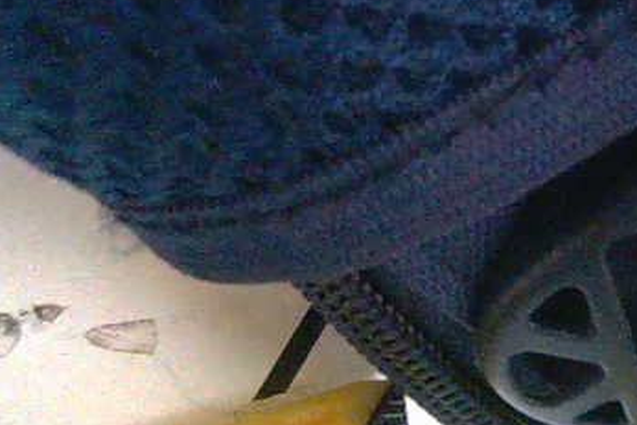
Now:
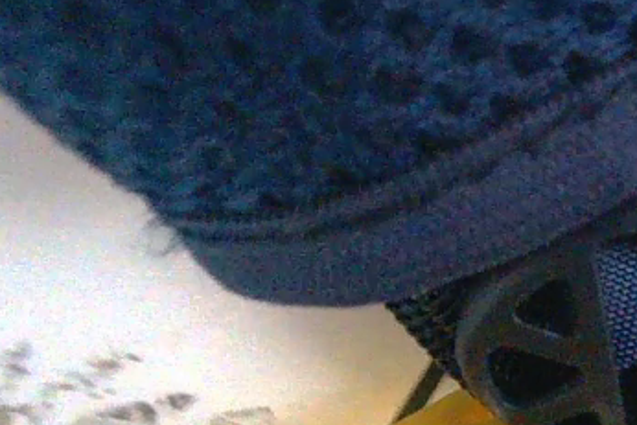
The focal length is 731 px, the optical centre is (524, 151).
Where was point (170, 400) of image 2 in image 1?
[36, 311]
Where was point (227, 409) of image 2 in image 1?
[103, 321]
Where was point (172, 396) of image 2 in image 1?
[38, 307]
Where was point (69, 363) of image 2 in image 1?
out of view
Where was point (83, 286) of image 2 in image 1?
out of view
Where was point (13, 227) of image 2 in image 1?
out of view
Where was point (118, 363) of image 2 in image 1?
out of view
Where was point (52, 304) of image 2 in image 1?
out of view
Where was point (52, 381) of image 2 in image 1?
out of view
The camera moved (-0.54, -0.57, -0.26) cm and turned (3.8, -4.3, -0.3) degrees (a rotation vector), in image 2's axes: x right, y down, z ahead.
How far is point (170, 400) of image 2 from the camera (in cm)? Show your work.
Same point in image 1: (36, 311)
Lens distortion: too large to triangulate
Depth by eye ≈ 7.3 cm
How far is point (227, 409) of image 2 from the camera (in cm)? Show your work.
Same point in image 1: (103, 321)
Lens distortion: small
Corrected for the turn = (103, 321) rotated by (-3.8, 4.3, 0.3) degrees = (166, 363)
Disparity in x = 166 − 227 = -61 px
Pixels from centre = 166 − 524 = -358 px
Depth = (focal length × move right − pixels from centre × move ahead) ÷ disparity = (731 × (-0.54) − (-358) × (-0.26)) ÷ (-61) = (-394.74 − 93.08) ÷ (-61) = -487.82 ÷ (-61) = 8.0 cm
